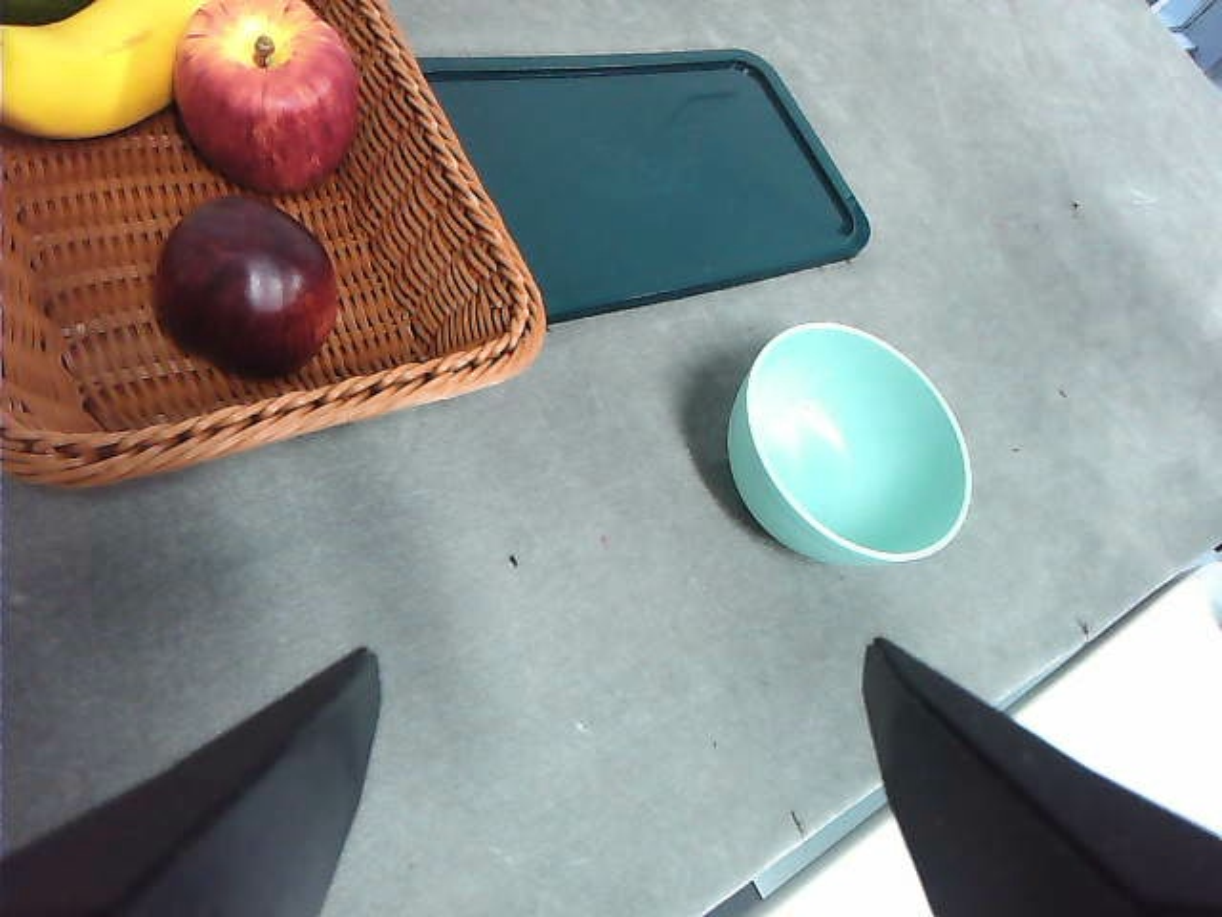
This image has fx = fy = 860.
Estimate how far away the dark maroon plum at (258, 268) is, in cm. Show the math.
Physical size: about 6.1 cm
Opposite edges: (204, 358), (291, 216)
Size in pixels = sqrt((291 - 204)^2 + (358 - 216)^2) = 167 px
Depth = focal length * physical size / size in pixels = 860 * 6.1 / 167 = 31.4 cm
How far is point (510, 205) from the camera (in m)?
0.442
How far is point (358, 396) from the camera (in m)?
0.297
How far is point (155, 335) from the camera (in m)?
0.333
